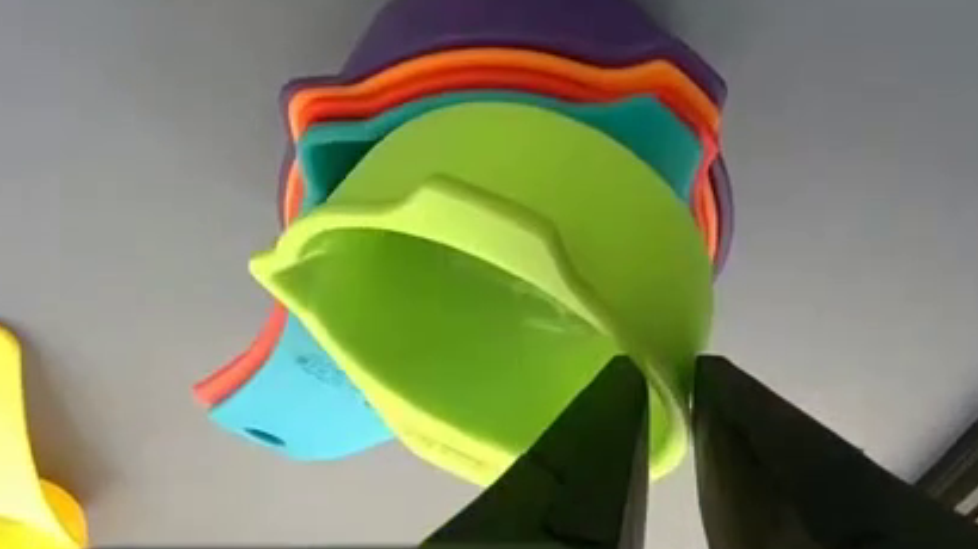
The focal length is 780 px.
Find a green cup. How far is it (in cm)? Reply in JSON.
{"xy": [480, 309], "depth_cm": 14.2}
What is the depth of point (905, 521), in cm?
6.2
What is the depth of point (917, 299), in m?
0.237
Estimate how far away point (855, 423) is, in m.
0.276
